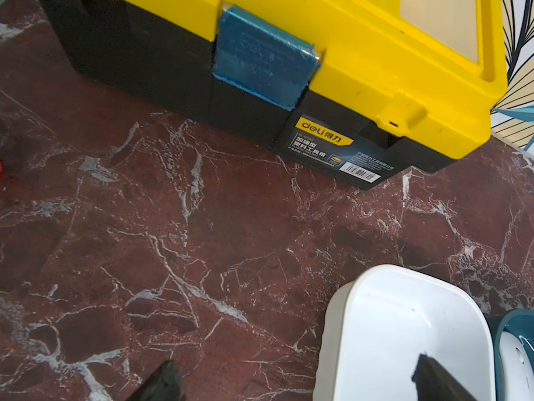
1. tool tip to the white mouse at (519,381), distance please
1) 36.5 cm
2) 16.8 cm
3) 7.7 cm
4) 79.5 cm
1
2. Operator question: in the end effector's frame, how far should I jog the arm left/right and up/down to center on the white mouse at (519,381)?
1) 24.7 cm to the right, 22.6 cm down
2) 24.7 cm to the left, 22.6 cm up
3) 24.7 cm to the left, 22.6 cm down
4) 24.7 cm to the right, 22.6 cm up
1
